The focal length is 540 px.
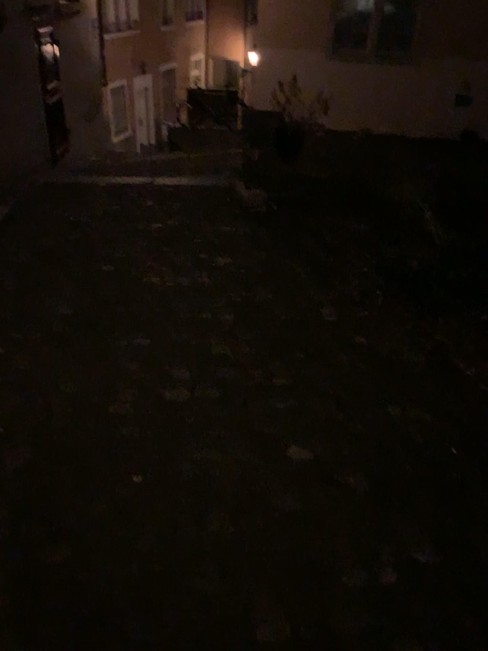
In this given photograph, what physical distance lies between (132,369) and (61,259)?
148cm

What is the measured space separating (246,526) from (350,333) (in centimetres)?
141

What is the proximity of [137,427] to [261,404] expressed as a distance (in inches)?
19.7

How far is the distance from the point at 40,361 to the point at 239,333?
0.94 m

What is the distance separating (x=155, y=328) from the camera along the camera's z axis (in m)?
2.70

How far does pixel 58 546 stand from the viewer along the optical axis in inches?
58.5

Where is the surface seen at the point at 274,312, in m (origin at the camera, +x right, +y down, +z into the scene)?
(0.17, -0.03, 2.94)

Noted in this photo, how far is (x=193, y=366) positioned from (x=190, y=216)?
8.00ft

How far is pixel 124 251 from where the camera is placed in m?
3.69

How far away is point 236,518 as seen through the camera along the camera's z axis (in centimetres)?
162

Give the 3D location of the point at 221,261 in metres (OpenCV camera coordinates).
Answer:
(-0.15, -0.38, 3.59)

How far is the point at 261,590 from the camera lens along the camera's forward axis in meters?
1.41

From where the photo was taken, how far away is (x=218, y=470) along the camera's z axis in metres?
1.81

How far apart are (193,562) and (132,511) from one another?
26 cm

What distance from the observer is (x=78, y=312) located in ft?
9.19

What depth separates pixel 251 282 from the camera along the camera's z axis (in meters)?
3.31

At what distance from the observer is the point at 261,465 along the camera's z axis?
184cm

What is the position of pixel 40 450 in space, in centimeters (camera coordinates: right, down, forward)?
(-69, 45, 184)
